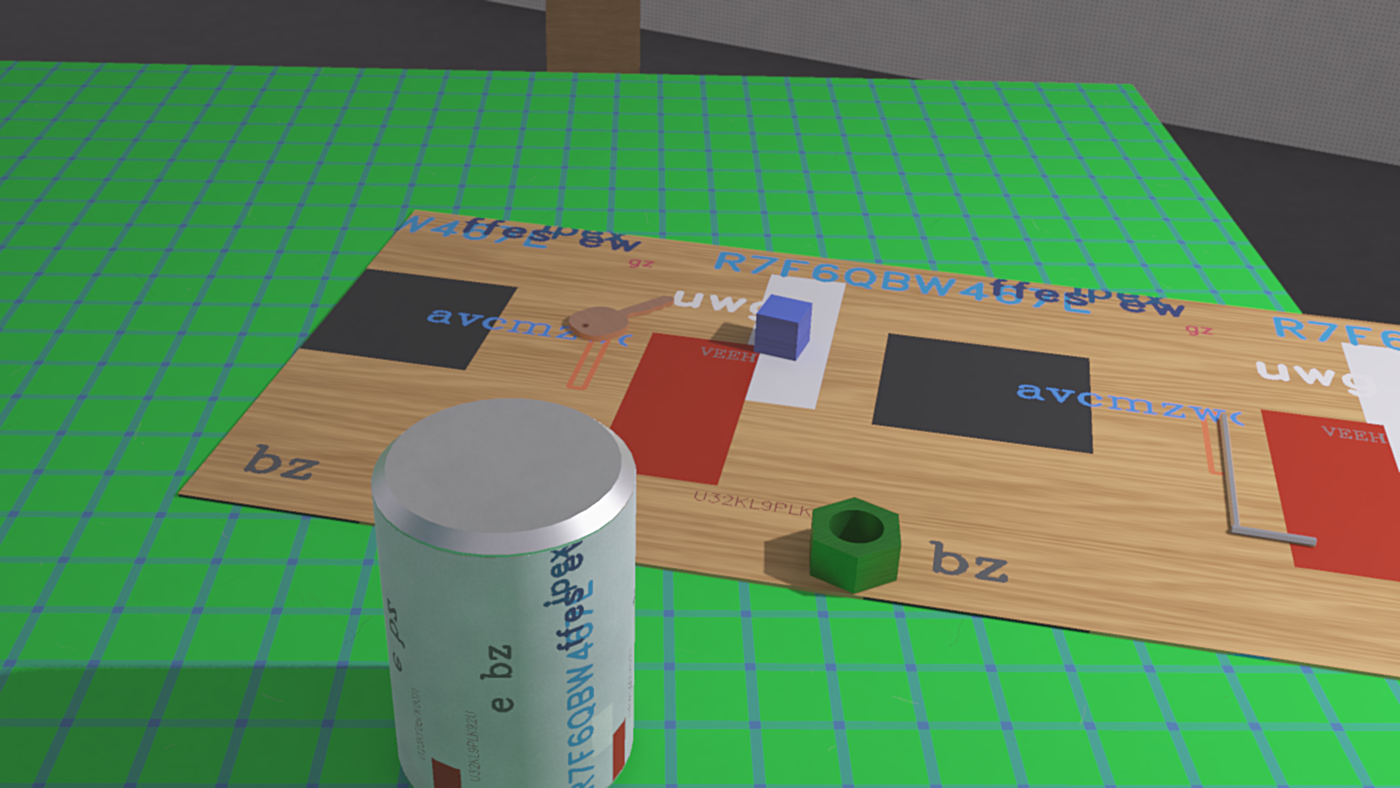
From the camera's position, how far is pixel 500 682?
0.421 metres

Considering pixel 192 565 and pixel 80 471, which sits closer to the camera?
pixel 192 565

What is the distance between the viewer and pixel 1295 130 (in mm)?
3209

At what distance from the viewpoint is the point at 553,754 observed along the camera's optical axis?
44.0 centimetres

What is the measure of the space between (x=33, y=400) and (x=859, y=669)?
1.217 ft

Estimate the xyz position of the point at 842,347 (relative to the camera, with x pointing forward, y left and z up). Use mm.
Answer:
(700, -66, 21)

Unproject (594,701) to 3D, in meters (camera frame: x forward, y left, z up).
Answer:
(0.440, 0.031, -0.089)

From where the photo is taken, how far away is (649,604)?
54.5 centimetres

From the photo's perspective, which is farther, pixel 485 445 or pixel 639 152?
pixel 639 152

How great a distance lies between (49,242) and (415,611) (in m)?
0.452

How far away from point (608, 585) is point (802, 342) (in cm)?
28.9

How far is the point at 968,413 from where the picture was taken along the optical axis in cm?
65.6

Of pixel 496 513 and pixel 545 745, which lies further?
pixel 545 745

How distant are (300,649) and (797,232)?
38.3 centimetres

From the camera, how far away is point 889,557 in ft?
1.802

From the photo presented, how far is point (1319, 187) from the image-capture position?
10.001ft

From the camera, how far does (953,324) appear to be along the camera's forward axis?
722 mm
